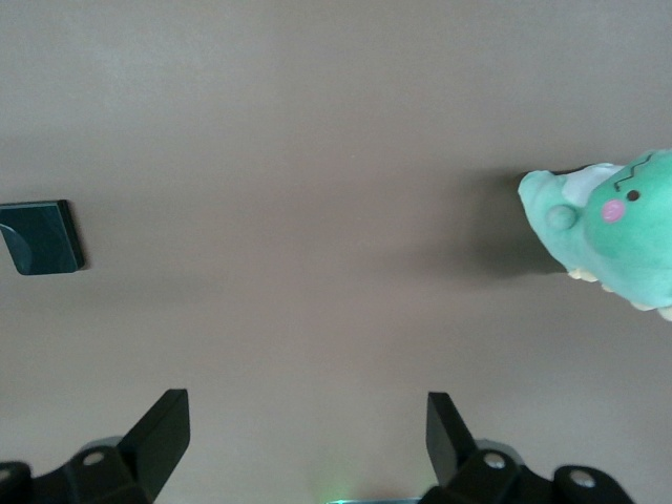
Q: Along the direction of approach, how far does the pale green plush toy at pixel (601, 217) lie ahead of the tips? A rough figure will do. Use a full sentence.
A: The fingertips would come level with the pale green plush toy at pixel (601, 217) after a forward move of 16 cm.
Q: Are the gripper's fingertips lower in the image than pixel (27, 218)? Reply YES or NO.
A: YES.
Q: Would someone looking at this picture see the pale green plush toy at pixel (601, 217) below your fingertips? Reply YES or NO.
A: NO.
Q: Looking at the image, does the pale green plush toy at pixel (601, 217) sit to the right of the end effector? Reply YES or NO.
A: YES
